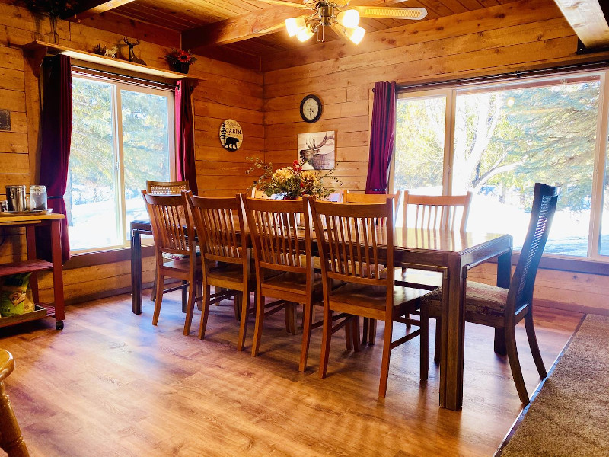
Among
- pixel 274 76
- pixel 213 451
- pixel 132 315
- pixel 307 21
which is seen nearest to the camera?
pixel 213 451

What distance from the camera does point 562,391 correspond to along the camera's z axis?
7.52ft

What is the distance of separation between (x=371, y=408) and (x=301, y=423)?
1.19 feet

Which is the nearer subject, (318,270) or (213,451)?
(213,451)

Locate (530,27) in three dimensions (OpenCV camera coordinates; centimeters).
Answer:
(190, -169, 376)

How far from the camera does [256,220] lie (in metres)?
2.56

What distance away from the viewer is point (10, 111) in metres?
3.52

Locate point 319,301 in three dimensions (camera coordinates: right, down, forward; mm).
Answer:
(85, 416, 2551)

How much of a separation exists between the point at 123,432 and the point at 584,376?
239 cm

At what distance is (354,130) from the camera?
4.86 m

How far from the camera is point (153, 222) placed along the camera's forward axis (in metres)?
3.25

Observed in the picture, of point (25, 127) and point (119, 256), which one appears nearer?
point (25, 127)

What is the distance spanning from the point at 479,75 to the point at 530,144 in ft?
2.51

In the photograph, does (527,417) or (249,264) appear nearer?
(527,417)

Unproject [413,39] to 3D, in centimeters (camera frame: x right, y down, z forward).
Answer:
(107, -185, 439)

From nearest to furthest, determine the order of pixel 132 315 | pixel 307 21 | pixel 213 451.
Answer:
pixel 213 451
pixel 307 21
pixel 132 315

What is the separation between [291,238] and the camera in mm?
2518

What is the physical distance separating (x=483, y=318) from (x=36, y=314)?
2.97 metres

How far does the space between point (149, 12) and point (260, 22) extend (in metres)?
1.10

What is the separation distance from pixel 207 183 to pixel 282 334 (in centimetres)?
247

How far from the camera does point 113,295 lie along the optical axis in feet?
13.9

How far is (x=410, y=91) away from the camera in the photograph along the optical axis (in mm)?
4469

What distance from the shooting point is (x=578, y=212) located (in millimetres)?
3771
